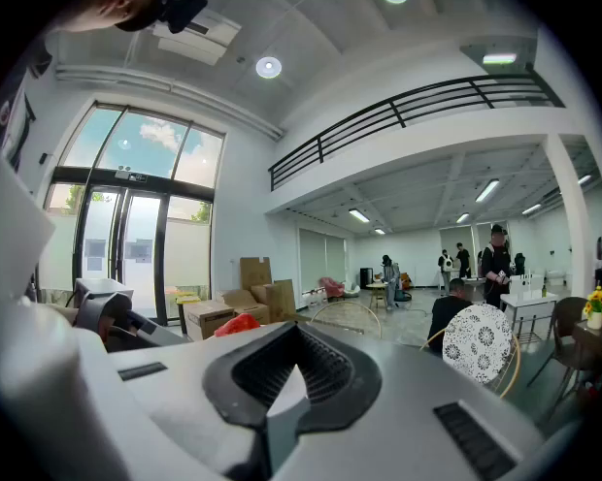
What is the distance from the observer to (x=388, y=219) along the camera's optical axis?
469.1cm

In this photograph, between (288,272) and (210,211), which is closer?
(210,211)

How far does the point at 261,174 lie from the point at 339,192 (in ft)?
6.439

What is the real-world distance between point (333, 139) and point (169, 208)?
11.247 feet

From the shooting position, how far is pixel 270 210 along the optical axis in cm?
324.5

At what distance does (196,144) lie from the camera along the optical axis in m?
2.585

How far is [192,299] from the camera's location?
191.2 cm

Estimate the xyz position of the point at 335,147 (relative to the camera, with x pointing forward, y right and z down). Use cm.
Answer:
(241.5, 62.8, -169.5)

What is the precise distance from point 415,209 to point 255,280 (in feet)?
15.479

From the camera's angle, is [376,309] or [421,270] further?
[421,270]

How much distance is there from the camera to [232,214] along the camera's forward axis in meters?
2.836

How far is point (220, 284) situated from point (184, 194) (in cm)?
193.3

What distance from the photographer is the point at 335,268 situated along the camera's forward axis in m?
5.643

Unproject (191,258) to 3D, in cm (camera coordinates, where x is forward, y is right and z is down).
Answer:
(248.8, -216.1, 33.5)

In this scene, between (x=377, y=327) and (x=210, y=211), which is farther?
(x=210, y=211)

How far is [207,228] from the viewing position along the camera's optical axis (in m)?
2.774

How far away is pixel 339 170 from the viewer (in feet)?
7.006
